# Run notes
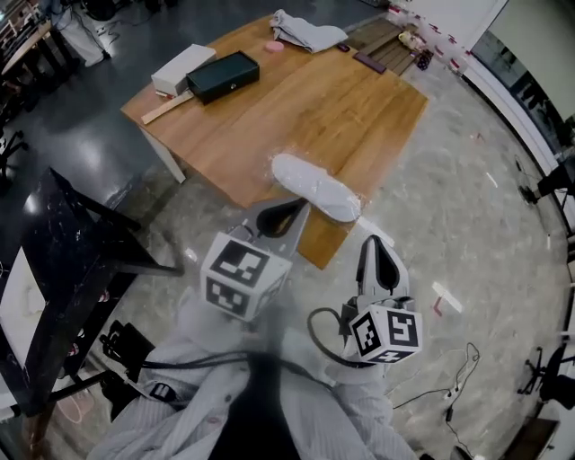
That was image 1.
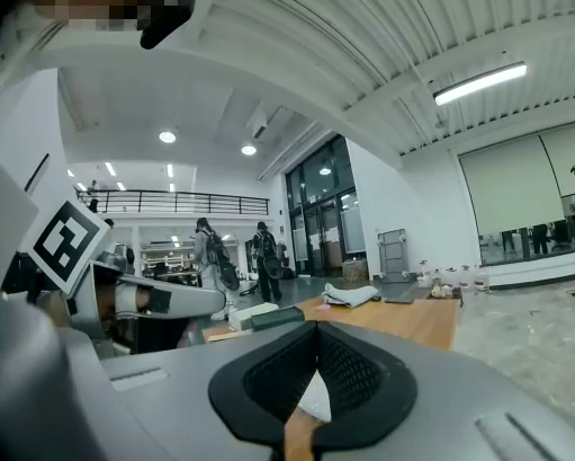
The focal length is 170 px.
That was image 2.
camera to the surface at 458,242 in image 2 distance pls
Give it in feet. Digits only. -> 6.7
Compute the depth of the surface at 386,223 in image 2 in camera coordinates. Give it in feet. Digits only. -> 10.6
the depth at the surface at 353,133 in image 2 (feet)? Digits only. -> 6.5
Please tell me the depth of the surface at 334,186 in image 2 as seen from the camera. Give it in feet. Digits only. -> 16.4
